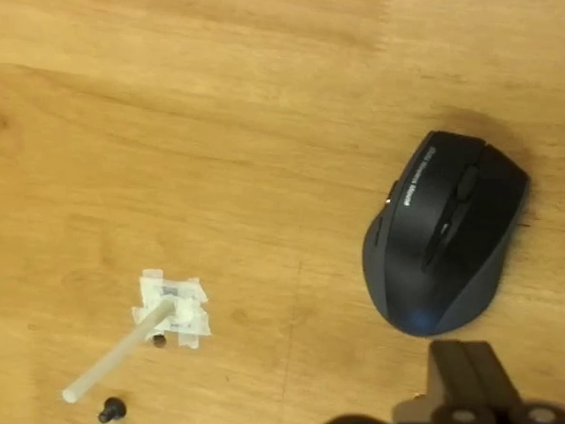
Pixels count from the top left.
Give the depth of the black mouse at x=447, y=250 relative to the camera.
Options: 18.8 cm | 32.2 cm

32.2 cm

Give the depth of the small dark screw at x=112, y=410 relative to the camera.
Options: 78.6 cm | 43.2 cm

43.2 cm

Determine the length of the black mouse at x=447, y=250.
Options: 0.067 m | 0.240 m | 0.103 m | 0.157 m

0.103 m

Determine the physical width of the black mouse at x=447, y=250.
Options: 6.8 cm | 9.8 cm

6.8 cm

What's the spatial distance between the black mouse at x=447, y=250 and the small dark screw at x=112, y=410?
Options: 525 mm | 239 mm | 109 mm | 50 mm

239 mm

